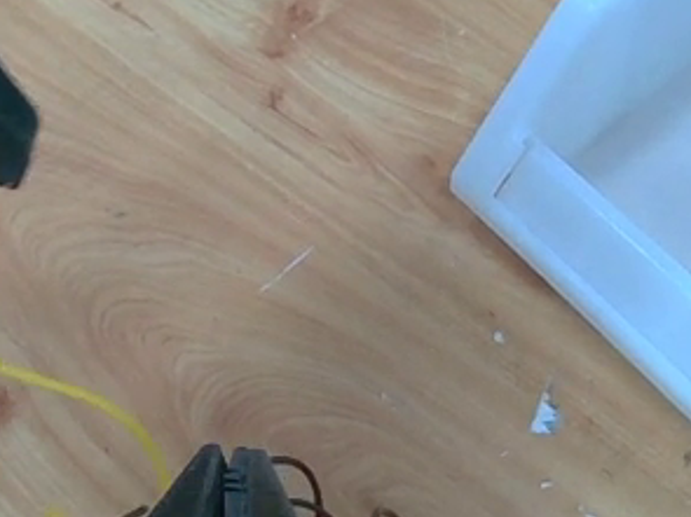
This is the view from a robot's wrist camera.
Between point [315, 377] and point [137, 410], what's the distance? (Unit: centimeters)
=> About 5.7 centimetres.
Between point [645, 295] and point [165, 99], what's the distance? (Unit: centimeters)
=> About 18.3 centimetres.
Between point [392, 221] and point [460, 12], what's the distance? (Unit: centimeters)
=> About 8.5 centimetres.
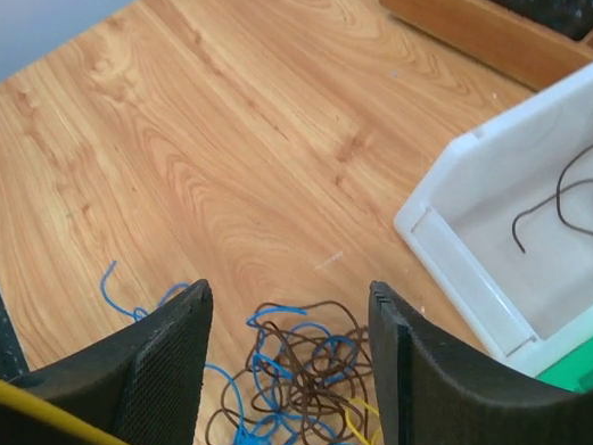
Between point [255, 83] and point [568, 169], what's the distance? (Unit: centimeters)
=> About 26.2 centimetres.
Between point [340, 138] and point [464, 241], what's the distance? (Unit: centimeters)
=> About 12.9 centimetres.
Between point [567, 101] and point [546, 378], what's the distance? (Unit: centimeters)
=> About 15.6 centimetres.
